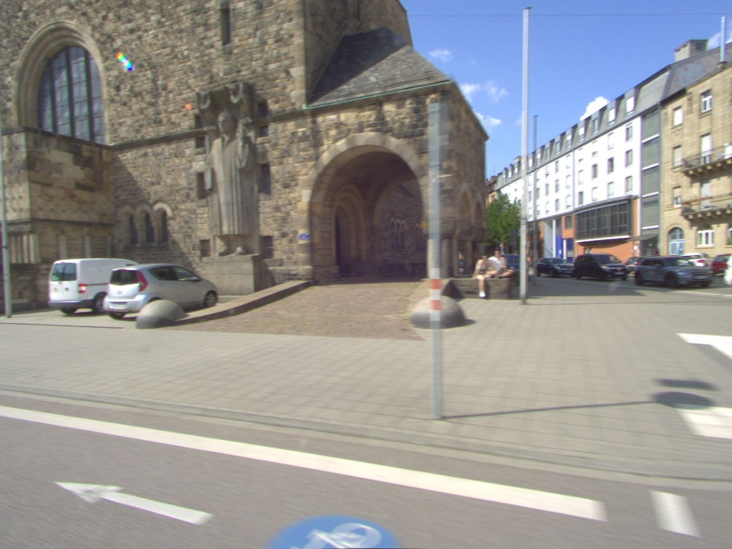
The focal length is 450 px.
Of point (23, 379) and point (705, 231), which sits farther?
point (705, 231)

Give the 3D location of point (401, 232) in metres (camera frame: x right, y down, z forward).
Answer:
(2.59, -2.89, 32.14)

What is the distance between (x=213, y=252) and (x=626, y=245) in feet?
156

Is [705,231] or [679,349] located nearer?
[679,349]

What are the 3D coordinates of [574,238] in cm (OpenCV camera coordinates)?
(2899, -487, 6224)

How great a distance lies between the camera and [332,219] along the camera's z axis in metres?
18.4

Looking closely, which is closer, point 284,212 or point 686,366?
point 686,366

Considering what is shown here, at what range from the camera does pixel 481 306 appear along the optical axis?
41.7 feet

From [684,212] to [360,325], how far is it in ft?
133

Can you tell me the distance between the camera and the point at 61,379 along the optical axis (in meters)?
6.77

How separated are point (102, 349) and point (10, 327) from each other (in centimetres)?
608

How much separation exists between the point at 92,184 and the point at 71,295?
732 centimetres

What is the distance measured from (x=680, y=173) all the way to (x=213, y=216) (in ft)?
140

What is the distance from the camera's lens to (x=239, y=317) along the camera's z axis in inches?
490

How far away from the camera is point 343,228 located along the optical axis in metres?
21.2

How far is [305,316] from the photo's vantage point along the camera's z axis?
12.2 meters

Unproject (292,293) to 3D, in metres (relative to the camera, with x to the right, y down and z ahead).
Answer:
(-2.55, 0.64, 15.62)

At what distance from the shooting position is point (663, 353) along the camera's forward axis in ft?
22.9

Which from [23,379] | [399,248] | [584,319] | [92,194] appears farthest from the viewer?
[399,248]

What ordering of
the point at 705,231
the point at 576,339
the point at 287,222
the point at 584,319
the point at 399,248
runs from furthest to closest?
the point at 705,231 > the point at 399,248 > the point at 287,222 > the point at 584,319 > the point at 576,339

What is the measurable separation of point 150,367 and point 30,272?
558 inches

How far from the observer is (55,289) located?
1498 centimetres

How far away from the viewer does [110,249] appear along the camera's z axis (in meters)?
20.9
